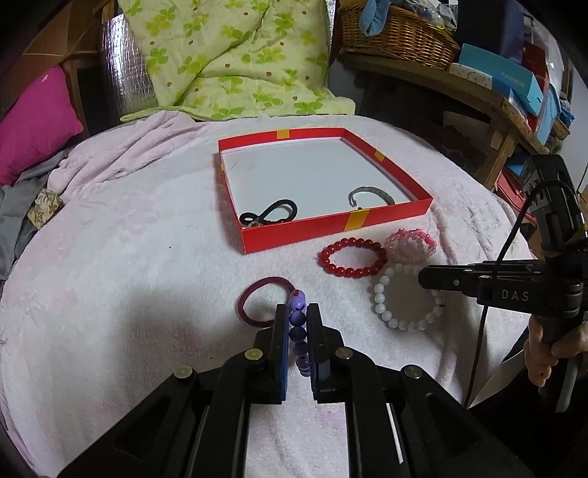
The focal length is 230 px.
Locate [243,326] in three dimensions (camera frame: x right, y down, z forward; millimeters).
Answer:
(-42, 62, 178)

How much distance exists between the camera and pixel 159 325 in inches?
6.69

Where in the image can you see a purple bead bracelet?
[297, 324]

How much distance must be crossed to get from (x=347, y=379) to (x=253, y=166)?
1.090 ft

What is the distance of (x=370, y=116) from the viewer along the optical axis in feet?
3.32

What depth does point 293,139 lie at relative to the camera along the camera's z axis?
408 mm

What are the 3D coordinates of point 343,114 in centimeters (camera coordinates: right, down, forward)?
(16.9, -46.7, 64.8)

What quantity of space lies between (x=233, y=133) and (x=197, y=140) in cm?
8.9

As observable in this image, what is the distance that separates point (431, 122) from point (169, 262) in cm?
103.9

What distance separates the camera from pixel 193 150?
0.41 m

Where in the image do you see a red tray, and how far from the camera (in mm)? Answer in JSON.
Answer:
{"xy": [330, 228], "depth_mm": 238}

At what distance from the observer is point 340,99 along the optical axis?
656 mm

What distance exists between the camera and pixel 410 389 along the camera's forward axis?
0.06 meters

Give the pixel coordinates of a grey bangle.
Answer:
[369, 194]

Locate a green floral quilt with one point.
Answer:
(228,62)

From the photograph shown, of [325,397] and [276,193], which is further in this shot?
[276,193]

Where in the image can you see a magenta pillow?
[29, 121]

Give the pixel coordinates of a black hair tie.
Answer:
(270, 217)

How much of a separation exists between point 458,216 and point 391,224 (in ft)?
0.51

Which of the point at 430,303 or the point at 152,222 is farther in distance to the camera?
the point at 152,222

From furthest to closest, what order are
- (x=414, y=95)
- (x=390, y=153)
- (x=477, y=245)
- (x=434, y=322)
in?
1. (x=414, y=95)
2. (x=390, y=153)
3. (x=477, y=245)
4. (x=434, y=322)

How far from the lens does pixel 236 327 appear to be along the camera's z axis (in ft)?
0.58

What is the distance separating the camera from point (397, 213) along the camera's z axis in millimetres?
260
